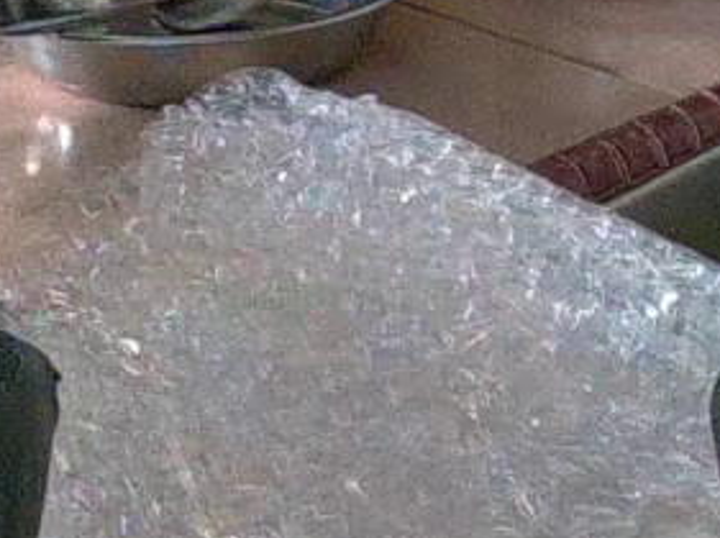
If I'm looking through this camera, how far away is pixel [367, 126]?
Options: 24.7cm | 14.0cm
Answer:
24.7cm
i need the depth for pixel [444, 262]
Options: 20.6cm | 11.6cm | 36.6cm | 65.1cm
Answer:
20.6cm
Distance from camera: which is greater, pixel [718, 114] or pixel [331, 370]?
Options: pixel [331, 370] | pixel [718, 114]
Answer:
pixel [718, 114]
What's the depth to pixel [672, 342]?
Options: 29.3cm | 17.9cm
Answer:
17.9cm
Quick one: depth of pixel [670, 170]?
Options: 66.2cm | 34.1cm
Answer:
34.1cm
